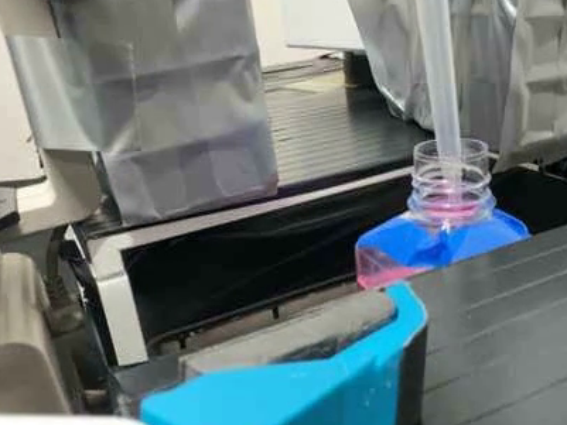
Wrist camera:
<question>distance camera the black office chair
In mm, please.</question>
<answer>No black office chair visible</answer>
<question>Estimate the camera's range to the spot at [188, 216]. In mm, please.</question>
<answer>335mm</answer>
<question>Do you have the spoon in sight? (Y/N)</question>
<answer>N</answer>
